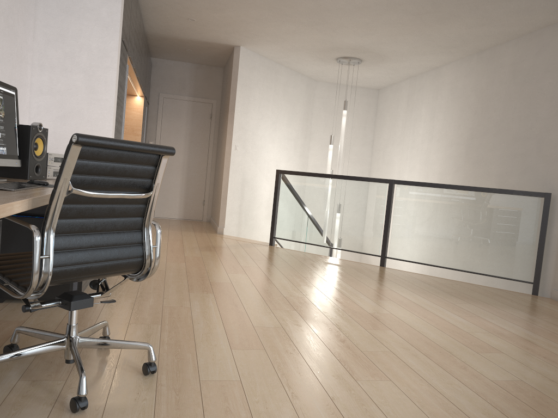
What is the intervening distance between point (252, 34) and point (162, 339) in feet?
15.5

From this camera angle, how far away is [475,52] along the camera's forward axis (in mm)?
6077

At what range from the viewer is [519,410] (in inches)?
82.8

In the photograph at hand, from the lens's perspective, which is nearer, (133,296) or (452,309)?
(133,296)

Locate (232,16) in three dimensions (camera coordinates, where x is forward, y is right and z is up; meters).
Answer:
(5.58, -0.54, 2.22)

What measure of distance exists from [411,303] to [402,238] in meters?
1.65

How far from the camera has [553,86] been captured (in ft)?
15.7

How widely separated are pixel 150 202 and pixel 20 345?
99 centimetres

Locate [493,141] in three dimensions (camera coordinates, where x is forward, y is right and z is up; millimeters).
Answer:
(5632, 2506, 791)

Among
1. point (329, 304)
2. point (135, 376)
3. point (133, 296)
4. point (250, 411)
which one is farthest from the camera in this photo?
point (329, 304)

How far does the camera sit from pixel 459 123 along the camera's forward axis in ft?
20.8

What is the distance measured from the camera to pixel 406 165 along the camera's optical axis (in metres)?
7.69

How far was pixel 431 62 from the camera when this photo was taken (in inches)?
265

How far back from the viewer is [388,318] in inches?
133

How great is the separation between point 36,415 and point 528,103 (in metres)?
5.24

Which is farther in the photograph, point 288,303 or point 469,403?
point 288,303

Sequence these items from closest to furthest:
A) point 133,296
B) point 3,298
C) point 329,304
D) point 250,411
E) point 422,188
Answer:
point 250,411, point 3,298, point 133,296, point 329,304, point 422,188

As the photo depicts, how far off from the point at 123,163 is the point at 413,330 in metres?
2.18

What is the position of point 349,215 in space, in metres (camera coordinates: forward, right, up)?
(5.76, 0.84, -0.08)

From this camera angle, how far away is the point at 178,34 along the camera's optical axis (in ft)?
21.5

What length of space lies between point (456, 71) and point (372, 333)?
4.75 meters

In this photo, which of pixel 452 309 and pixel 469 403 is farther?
pixel 452 309

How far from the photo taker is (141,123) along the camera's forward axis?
6.99 meters
